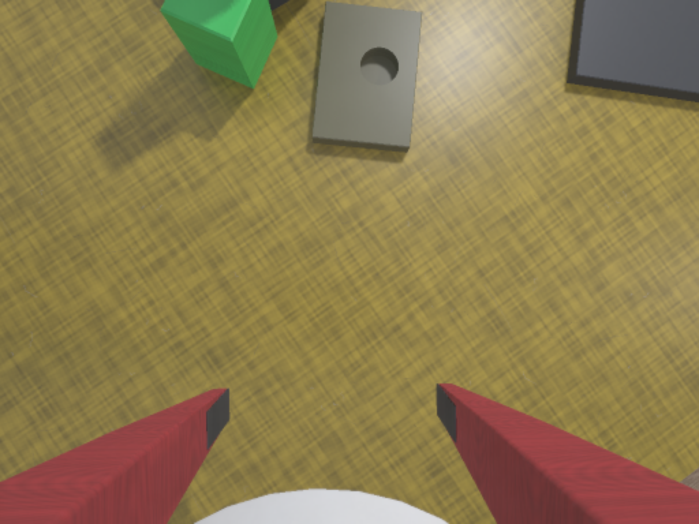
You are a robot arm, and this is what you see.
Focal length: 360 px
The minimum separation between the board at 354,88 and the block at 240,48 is 2.7 centimetres.
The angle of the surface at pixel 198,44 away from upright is 0 degrees.
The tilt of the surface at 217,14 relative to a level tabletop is 0 degrees.
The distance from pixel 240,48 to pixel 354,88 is 6.4 centimetres.
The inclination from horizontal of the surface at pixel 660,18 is 0 degrees.
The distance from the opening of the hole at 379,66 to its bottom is 0.8 centimetres.
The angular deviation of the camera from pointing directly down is 2 degrees.
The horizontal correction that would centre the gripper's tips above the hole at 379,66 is 17.2 centimetres.
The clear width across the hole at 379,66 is 2.3 centimetres.
